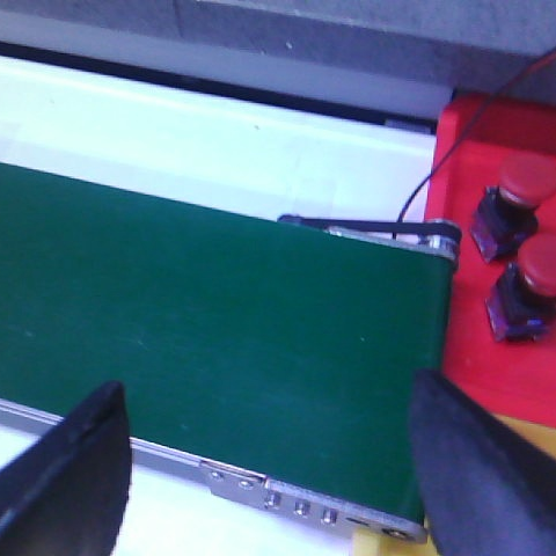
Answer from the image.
Nudging the red button located at (551, 261) so it sits further from the image's vertical centre line means moving it which way, right or left?

right

Suppose you stand behind the camera facing the same way. Which shoulder, left or right, is the red button located at (551, 261) farther from?

left

